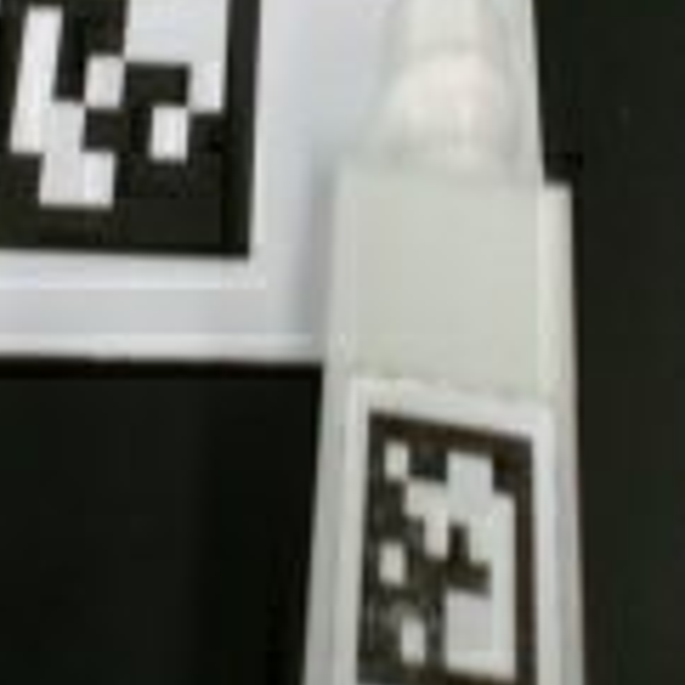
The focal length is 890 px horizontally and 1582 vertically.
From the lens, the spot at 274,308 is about 0.146 meters away.
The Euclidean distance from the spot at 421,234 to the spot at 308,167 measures 0.044 meters.
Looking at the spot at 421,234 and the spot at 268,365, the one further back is the spot at 268,365.
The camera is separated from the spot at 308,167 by 0.155 meters.
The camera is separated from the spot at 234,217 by 0.151 meters.
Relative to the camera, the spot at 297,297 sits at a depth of 0.147 meters.
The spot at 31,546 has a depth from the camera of 0.132 meters.
